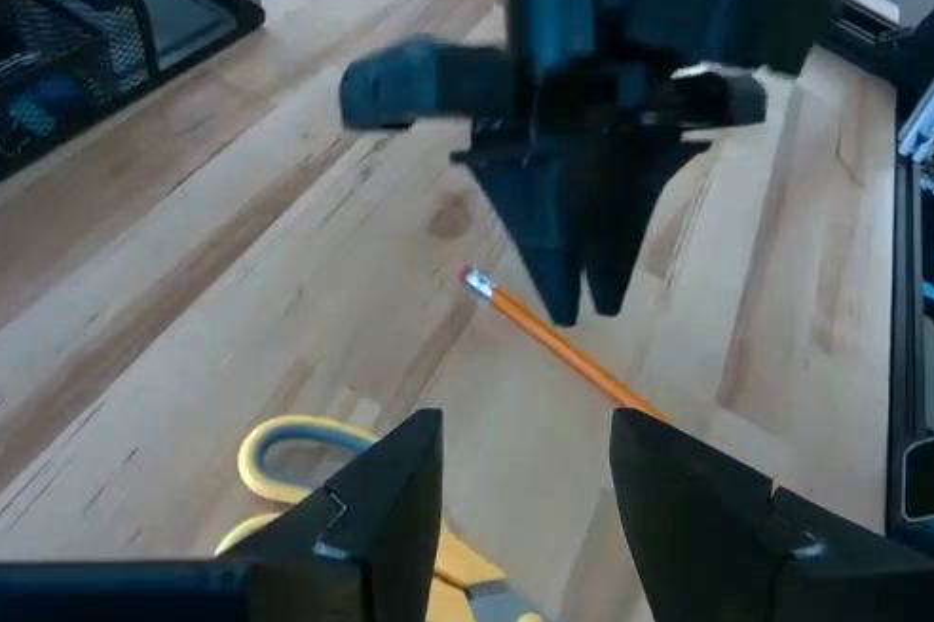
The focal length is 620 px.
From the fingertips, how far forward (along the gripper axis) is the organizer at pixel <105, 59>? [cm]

Around 20.4 centimeters.

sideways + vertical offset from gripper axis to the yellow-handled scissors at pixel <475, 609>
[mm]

Left: 13 millimeters and down: 112 millimeters.

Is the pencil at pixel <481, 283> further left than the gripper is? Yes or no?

Yes.

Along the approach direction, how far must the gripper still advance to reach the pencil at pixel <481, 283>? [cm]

Around 19.7 centimeters.

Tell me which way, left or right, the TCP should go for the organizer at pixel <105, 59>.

Left.

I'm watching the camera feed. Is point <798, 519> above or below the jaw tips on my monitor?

Below.

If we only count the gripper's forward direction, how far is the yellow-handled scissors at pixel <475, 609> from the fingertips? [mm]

Around 75 millimeters.

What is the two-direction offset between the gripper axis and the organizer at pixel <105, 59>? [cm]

Left: 18.1 centimeters and up: 7.8 centimeters.

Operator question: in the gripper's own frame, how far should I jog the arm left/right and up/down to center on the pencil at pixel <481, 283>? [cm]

Left: 1.1 centimeters and down: 2.5 centimeters.

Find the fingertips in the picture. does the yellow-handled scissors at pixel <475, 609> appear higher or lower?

Lower.

